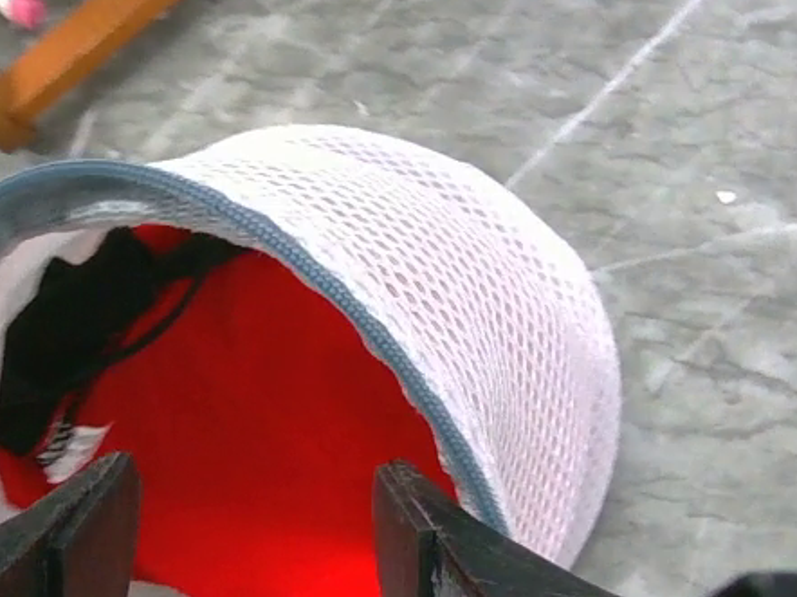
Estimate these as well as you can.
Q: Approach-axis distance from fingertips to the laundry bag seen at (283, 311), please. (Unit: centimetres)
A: Approximately 8 cm
